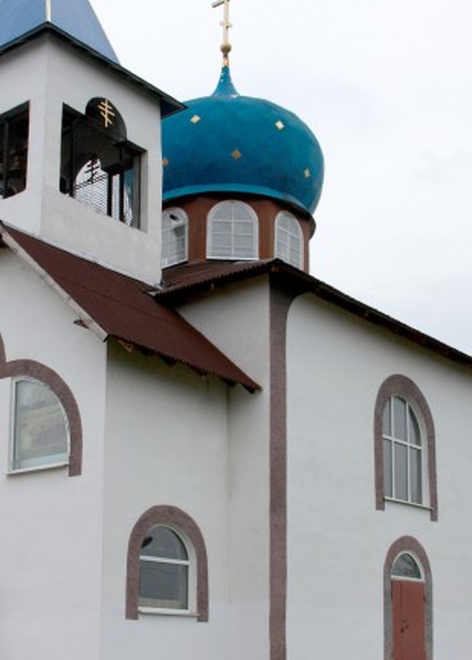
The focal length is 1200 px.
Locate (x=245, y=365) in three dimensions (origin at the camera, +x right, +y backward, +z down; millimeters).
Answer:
(141, -18901, 561)

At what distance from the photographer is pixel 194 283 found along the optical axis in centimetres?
1941

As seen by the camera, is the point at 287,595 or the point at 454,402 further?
the point at 454,402

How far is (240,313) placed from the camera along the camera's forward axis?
1919 centimetres

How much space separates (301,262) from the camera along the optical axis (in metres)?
25.3

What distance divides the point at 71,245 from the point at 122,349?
11.4ft

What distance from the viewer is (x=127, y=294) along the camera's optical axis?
19083 millimetres

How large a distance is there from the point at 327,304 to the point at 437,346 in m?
3.71

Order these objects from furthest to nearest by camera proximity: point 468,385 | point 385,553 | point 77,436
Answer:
point 468,385 > point 385,553 > point 77,436

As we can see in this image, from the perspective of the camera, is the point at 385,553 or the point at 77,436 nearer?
the point at 77,436

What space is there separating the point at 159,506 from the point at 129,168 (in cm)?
738

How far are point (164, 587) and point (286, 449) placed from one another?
9.37ft

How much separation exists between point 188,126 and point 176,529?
10.6m

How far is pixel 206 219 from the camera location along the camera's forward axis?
24.8 meters

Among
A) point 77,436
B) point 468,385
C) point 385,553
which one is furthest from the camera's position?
point 468,385

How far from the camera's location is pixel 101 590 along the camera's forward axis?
52.2ft

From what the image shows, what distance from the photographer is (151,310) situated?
62.6 feet

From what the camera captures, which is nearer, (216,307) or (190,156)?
(216,307)

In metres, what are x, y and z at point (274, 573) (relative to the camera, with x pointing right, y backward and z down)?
(0.56, -17.85, 3.60)

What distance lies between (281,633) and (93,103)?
9.62m

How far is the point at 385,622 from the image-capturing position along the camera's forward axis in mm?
20454

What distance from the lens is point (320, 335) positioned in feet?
65.2

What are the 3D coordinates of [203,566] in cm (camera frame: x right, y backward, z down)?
(-48, -1782, 349)
